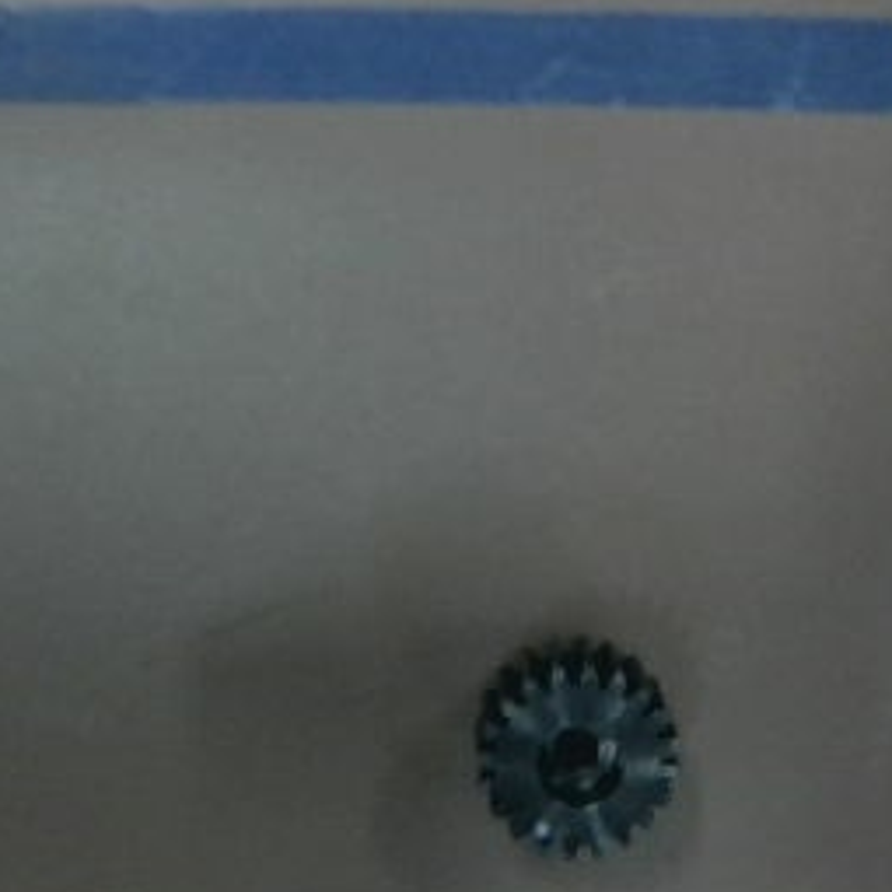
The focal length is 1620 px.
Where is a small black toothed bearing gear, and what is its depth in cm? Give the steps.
Location: (575, 722)
Endpoints: (565, 640), (589, 853)
Span in pixels = sqrt((589 - 565)**2 + (853 - 640)**2) = 214 px
True span ~ 2.3 cm
Distance from the camera = focal length * true span / span in pixels = 1620 * 2.3 / 214 = 17.4 cm
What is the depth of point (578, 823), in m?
0.178
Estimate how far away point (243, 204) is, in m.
0.176
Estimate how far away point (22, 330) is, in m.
0.177
